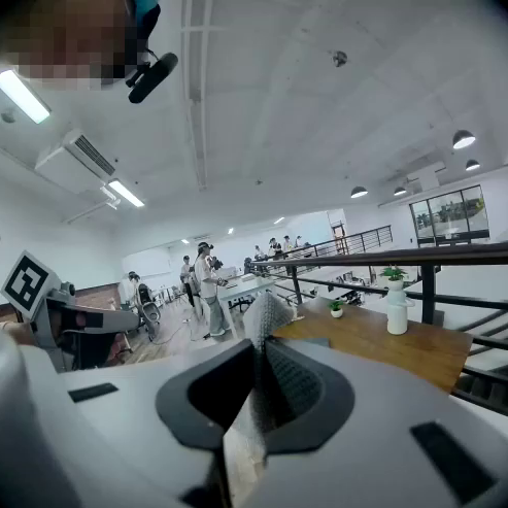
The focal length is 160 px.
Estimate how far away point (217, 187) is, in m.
3.867
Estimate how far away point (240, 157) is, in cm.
307.2
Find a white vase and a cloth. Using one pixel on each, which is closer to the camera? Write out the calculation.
White vase: pixel (396, 308), depth ≈ 43.7 cm
Cloth: pixel (262, 308), depth ≈ 10.5 cm
Depths: 10.5 < 43.7
Closer: cloth
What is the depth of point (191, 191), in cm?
378.0
